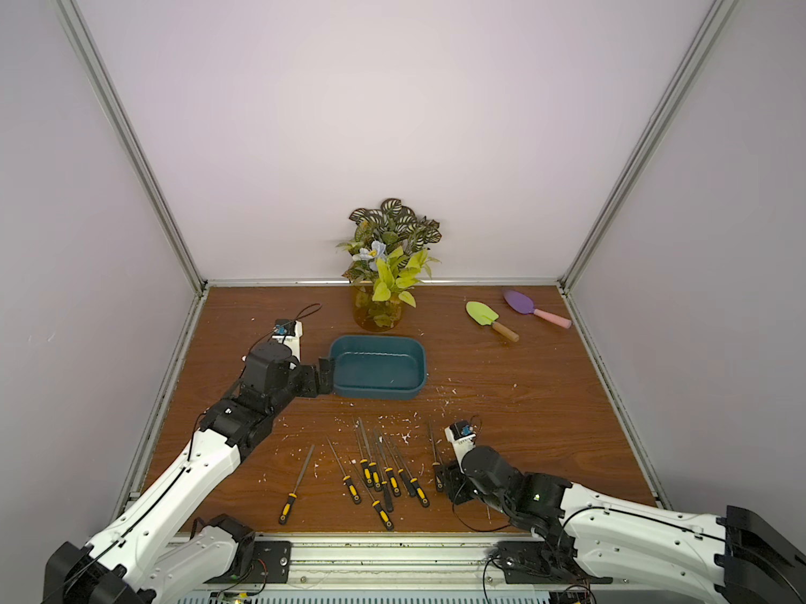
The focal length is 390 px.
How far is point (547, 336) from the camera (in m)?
1.119
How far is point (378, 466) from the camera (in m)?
0.866
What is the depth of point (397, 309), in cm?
109.6
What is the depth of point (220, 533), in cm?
64.5
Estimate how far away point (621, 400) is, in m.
1.030
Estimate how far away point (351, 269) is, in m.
1.024
